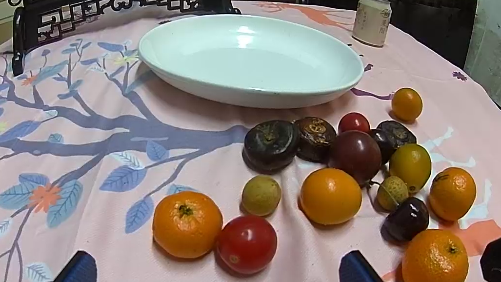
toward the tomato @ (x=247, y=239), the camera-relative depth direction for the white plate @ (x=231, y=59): closer
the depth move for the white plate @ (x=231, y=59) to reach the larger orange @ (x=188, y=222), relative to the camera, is closer
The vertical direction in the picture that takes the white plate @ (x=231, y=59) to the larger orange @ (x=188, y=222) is down.
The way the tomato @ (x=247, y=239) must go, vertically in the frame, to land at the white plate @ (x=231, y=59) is up.
